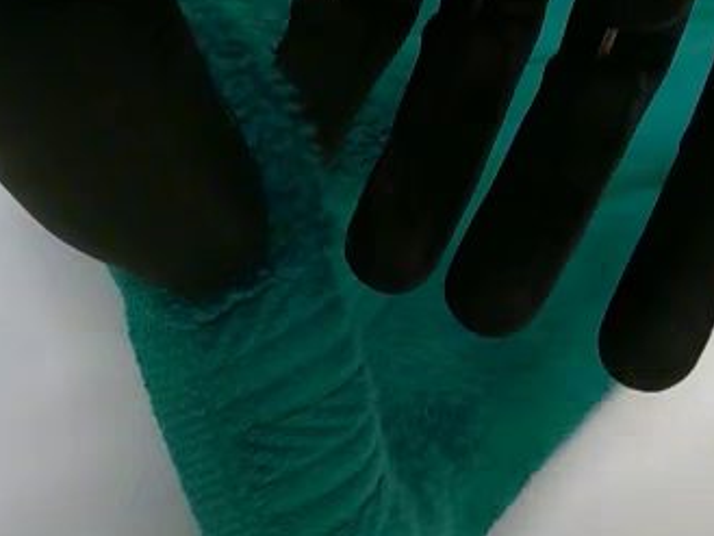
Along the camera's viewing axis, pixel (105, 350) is 22.1 cm out.
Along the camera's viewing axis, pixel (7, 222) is 23.0 cm out.
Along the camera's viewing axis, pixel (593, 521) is 23.4 cm out.
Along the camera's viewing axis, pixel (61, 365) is 21.9 cm out.
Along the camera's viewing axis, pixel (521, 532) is 22.8 cm out.
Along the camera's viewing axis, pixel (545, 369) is 24.4 cm out.
